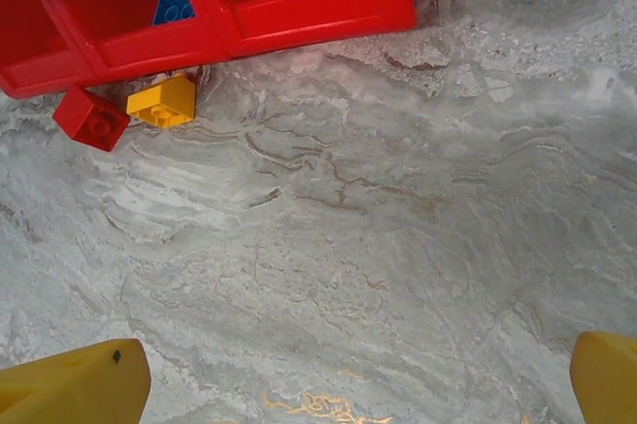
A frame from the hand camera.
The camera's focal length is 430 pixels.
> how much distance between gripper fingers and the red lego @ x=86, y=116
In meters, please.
~0.307 m
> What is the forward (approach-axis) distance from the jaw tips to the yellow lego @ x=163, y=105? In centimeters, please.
~21.5 cm
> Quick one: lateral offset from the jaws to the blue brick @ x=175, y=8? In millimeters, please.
left by 129 mm
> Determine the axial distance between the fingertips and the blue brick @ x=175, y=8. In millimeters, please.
~266 mm
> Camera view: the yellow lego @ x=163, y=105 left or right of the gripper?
left
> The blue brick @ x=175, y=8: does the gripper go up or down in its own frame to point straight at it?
up
